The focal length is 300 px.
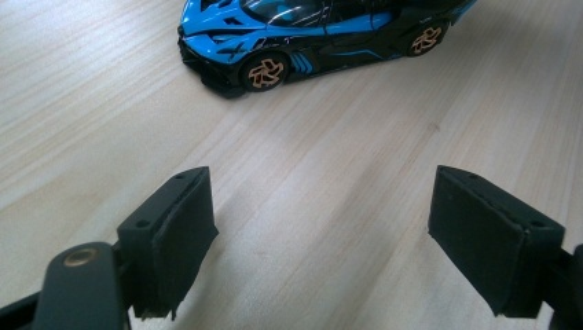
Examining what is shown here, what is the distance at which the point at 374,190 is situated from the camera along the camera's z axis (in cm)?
12.7

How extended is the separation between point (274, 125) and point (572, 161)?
5.73 inches

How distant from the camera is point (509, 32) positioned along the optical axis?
188 millimetres

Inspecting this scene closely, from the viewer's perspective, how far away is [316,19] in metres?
0.137

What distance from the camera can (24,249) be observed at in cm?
10.3

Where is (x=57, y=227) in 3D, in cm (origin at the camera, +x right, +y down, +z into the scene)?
(-8.5, 2.3, 10.7)

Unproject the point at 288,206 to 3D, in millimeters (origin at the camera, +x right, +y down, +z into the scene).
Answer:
(-1, 17, 120)

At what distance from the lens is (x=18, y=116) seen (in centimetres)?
12.7

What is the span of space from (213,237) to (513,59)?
0.195m

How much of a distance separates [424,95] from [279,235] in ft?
0.345

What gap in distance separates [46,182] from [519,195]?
0.197 meters

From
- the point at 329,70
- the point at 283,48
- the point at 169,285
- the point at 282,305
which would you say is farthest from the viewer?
the point at 329,70

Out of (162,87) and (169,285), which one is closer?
(169,285)

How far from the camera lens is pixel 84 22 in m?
0.156

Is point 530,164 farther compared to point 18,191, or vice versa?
point 530,164

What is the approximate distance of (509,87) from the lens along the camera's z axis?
16.4 cm

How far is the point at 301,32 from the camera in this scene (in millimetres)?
134

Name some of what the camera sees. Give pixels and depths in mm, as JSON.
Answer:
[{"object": "toy car", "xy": [310, 35], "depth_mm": 135}]
